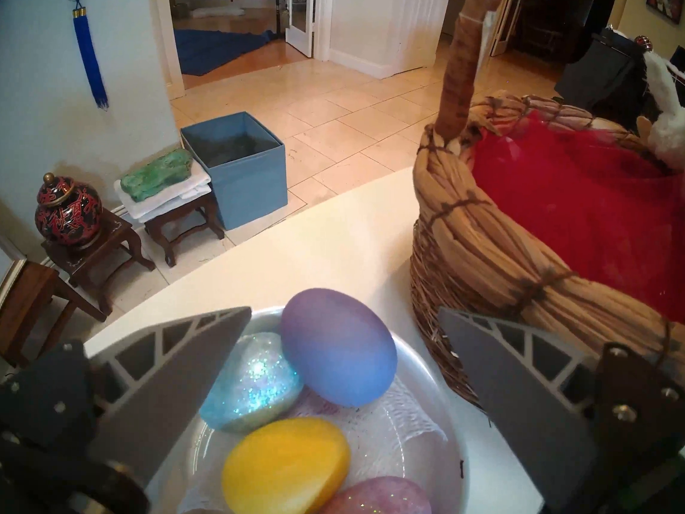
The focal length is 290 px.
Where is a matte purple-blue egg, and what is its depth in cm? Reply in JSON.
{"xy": [336, 347], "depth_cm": 10.5}
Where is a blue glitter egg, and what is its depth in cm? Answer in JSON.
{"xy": [248, 386], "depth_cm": 11.4}
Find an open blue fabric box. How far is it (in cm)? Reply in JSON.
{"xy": [237, 170], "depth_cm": 108.1}
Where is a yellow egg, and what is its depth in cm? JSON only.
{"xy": [286, 470], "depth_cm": 9.5}
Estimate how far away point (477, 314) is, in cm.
10.2
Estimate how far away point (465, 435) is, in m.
0.154
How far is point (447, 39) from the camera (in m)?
4.200
